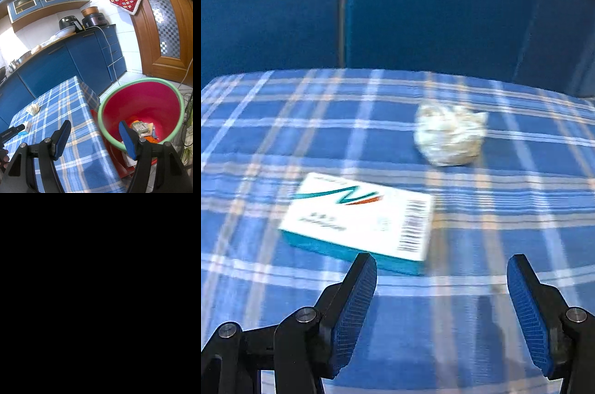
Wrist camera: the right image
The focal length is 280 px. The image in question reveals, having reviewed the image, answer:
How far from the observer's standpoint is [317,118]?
10.46 inches

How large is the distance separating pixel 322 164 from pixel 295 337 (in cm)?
17.1

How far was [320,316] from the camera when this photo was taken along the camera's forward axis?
0.08 metres

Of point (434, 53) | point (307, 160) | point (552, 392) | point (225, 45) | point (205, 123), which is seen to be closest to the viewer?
point (552, 392)

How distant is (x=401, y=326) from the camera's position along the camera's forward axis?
147 millimetres

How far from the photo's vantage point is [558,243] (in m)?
0.18

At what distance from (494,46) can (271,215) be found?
0.64 m

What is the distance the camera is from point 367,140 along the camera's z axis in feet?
0.81

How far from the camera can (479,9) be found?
502 millimetres

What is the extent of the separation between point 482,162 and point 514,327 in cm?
14.0

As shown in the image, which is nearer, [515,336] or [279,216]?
[515,336]

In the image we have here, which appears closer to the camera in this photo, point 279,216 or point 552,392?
point 552,392

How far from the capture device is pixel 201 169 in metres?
0.22

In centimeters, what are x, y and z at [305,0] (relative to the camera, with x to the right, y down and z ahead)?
(-17.4, -32.7, 38.0)

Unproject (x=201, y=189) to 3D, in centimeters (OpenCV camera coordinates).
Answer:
(-17.3, -0.4, 20.4)

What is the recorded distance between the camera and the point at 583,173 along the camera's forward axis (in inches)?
9.04

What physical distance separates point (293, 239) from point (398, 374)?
3.93 inches

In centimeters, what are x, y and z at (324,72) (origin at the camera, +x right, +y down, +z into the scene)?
(-9.9, -15.6, 33.1)

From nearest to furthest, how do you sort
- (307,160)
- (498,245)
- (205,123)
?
(498,245)
(307,160)
(205,123)

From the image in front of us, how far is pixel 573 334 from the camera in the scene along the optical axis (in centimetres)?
6.2

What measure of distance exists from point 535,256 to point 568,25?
798 millimetres

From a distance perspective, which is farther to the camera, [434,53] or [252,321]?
[434,53]

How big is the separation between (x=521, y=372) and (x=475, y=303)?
51 mm
